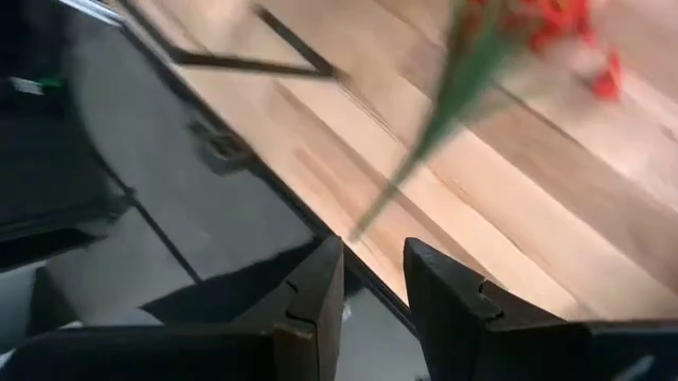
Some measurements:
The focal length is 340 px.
### Tell me the distance from the viewpoint to the spot at pixel (361, 153). Answer in cm. Roughly is fine. Return JSON.
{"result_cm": 36}

### I'd like the distance from the camera to the spot at pixel (510, 230). Answer in cm. Roughly is fine. Return JSON.
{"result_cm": 30}

### How far back from the lens is the spot at pixel (565, 72)? Answer in cm. Roughly is fine. Return JSON.
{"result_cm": 26}

### In this image, is the spot at pixel (444, 66) over 20 cm away from the camera? Return JSON.
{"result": true}

### What's the camera depth reading for the spot at pixel (81, 46)? Answer in cm. Roughly is fine. Return JSON.
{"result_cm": 59}

